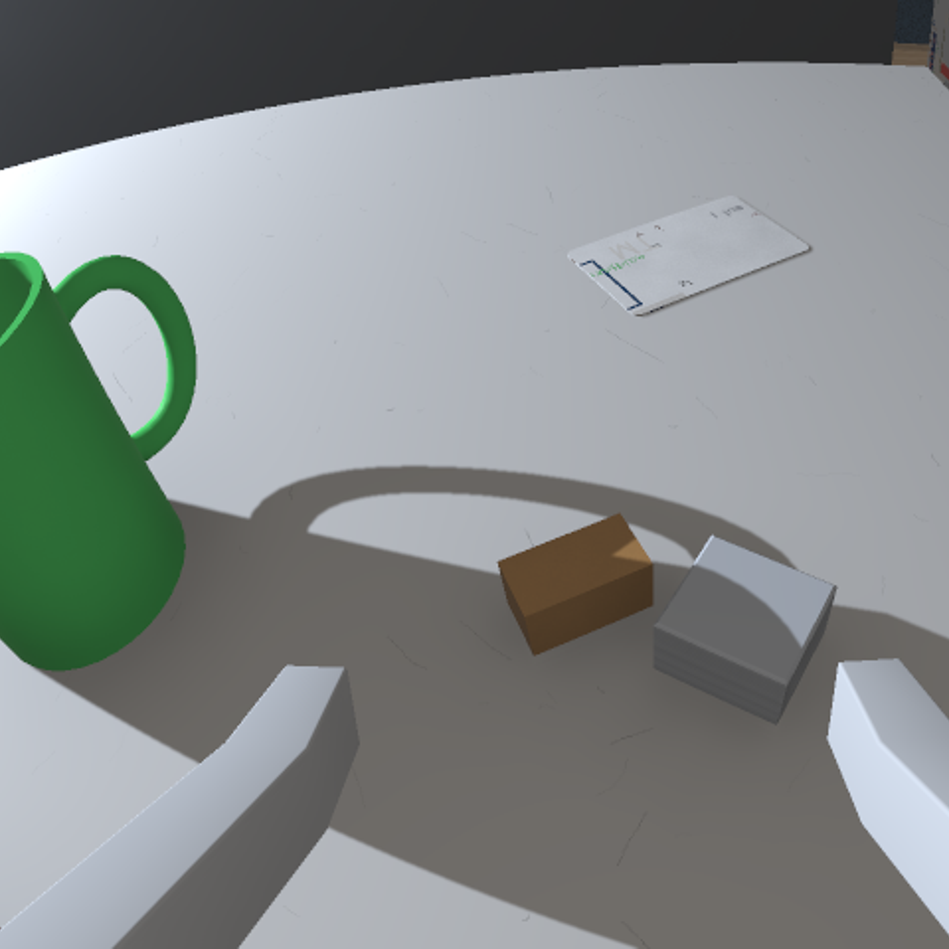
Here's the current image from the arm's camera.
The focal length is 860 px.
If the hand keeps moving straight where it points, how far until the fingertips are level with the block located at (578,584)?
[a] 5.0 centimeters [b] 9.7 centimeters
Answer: [b] 9.7 centimeters
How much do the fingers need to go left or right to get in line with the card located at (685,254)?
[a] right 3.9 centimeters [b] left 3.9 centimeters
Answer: [a] right 3.9 centimeters
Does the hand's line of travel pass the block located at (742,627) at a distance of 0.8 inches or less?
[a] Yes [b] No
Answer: [b] No
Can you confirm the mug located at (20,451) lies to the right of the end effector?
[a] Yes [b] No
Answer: [b] No
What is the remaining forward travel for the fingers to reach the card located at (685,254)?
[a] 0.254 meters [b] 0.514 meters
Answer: [a] 0.254 meters
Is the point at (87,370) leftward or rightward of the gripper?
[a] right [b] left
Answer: [b] left
